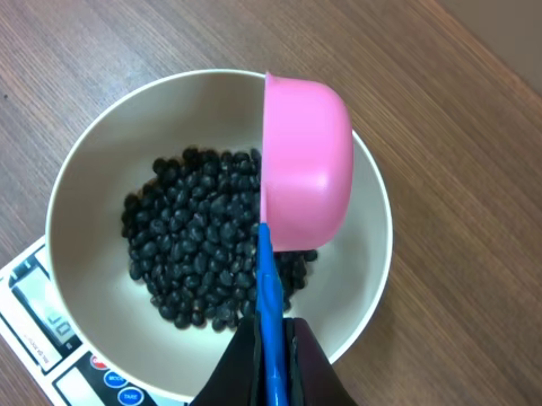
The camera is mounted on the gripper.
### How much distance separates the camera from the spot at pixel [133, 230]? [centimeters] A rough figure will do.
around 22 cm

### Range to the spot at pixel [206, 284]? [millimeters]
around 218 mm

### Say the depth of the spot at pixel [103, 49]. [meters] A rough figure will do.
around 0.31 m

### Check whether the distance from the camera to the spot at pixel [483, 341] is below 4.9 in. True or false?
false

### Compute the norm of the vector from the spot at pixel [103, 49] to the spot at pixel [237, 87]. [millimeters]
around 176 mm

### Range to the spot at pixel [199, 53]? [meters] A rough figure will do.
around 0.32 m

